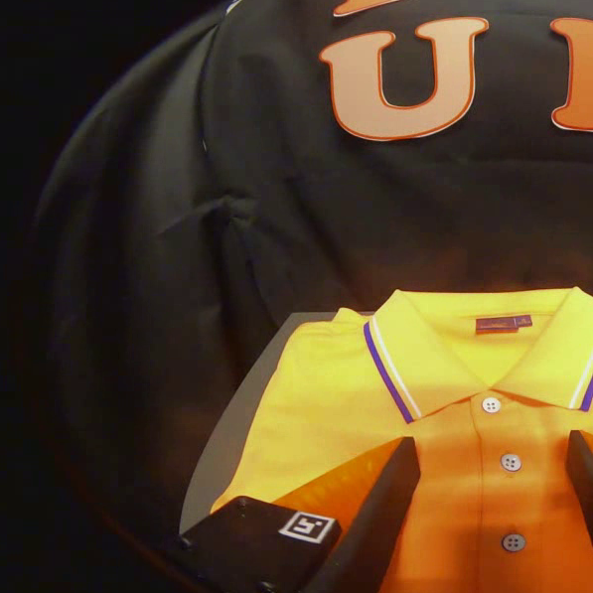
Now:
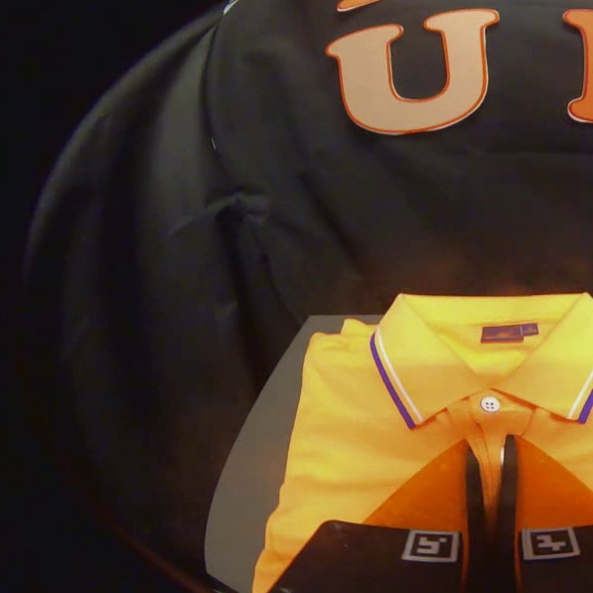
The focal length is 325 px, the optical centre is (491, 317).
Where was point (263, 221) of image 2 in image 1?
[249, 224]
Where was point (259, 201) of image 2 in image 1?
[246, 204]
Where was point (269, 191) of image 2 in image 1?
[257, 194]
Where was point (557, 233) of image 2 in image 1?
[540, 239]
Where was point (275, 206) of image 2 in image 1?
[262, 209]
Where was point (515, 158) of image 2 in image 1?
[499, 164]
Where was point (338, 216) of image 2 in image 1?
[323, 220]
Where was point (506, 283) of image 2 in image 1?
[489, 289]
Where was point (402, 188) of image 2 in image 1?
[388, 193]
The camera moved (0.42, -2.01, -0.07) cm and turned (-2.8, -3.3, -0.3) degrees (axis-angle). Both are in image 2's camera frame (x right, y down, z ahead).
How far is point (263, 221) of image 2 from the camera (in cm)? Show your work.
Match in image 1: (249, 224)
Lens distortion: too large to triangulate
Depth by eye: about 53.6 cm
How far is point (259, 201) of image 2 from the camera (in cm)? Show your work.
Match in image 1: (246, 204)
Lens distortion: too large to triangulate
Depth by eye: about 50.8 cm
